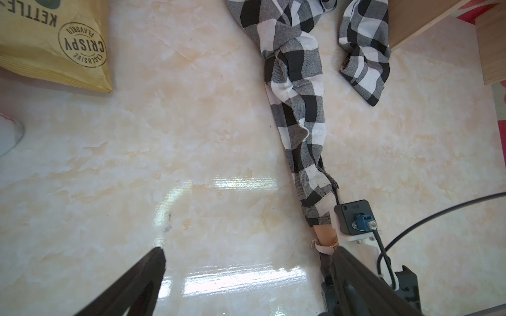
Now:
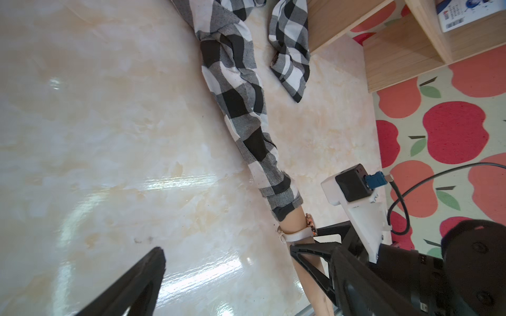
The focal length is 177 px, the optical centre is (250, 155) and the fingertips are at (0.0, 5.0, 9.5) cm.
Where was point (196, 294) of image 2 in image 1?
[260, 288]
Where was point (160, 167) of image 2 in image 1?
[235, 171]
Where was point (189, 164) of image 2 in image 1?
[257, 169]
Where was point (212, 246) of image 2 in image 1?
[276, 247]
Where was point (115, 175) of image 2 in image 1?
[202, 176]
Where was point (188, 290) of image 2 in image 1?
[253, 282]
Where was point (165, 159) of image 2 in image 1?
[238, 164]
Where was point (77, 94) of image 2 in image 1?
[181, 114]
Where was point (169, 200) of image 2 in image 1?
[241, 200]
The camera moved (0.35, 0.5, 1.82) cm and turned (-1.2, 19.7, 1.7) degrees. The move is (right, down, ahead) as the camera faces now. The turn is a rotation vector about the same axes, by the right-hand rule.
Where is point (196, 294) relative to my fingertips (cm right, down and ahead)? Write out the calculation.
Same point in image 1: (260, 288)
Lens distortion: small
Without the rotation = (260, 288) rotated by (1.2, -19.7, -1.7) degrees = (202, 288)
Disparity in x = 202 − 196 = 6 px, too small to triangulate
Estimated depth ≈ 24.6 cm
Right of the camera ≈ -7.6 cm
Down from the camera ≈ 18.1 cm
From the fingertips = (right, down, depth) − fingertips = (-7.6, 18.1, 24.6) − (0.0, 5.0, 9.5) = (-7.6, 13.1, 15.1) cm
Is that point where the fingertips would close? no
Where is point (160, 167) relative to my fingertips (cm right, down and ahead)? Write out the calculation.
Same point in image 1: (235, 171)
Lens distortion: small, but non-square pixels can throw off triangulation
Estimated depth ≈ 23.9 cm
Right of the camera = (x − centre x) × depth / focal length = (160 − 250) × 23.9 / 177 = -12.2 cm
Down from the camera = (y − centre y) × depth / focal length = (167 − 155) × 23.9 / 177 = 1.6 cm
From the fingertips = (right, down, depth) − fingertips = (-12.2, 1.6, 23.9) − (0.0, 5.0, 9.5) = (-12.2, -3.4, 14.4) cm
Is that point where the fingertips would close? no
